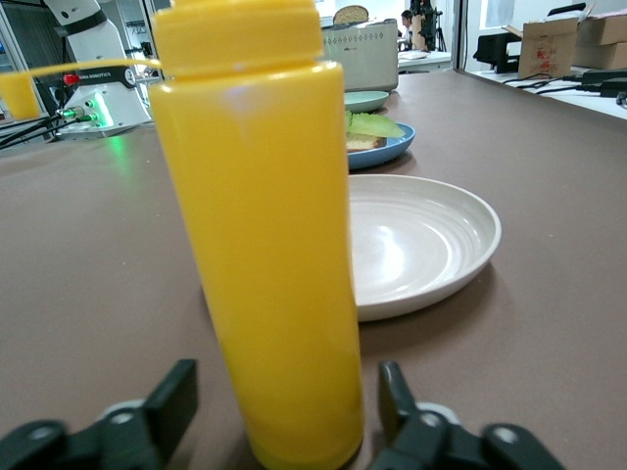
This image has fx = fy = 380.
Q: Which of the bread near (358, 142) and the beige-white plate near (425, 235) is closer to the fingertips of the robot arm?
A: The beige-white plate.
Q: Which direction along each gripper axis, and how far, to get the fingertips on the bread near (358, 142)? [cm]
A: Right by 6.7 cm / up by 14.1 cm / forward by 33.5 cm.
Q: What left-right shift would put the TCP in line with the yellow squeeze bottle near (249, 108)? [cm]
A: Left by 0.3 cm.
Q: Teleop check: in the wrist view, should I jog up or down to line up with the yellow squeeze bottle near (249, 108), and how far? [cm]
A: Up by 9.5 cm.
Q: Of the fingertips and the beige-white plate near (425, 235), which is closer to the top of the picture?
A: The beige-white plate near (425, 235).
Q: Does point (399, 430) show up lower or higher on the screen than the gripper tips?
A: Lower.
